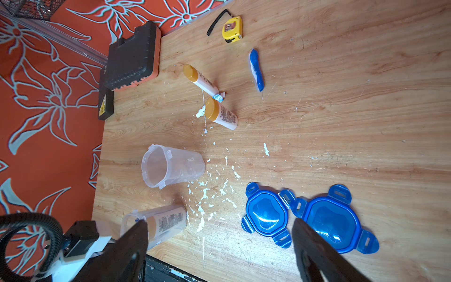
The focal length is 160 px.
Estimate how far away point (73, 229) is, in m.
0.257
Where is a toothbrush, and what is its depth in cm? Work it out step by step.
Position in the image: (256, 69)
Endpoints: (251, 49), (260, 92)
Apparent size = √((260 - 251)² + (92 - 49)²) = 44 px
Actual size ≈ 10.5 cm
Distance from the camera = focal length × actual size / apparent size = 160 × 10.5 / 44 = 38.2 cm
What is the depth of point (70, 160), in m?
0.658
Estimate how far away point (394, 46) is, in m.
0.277
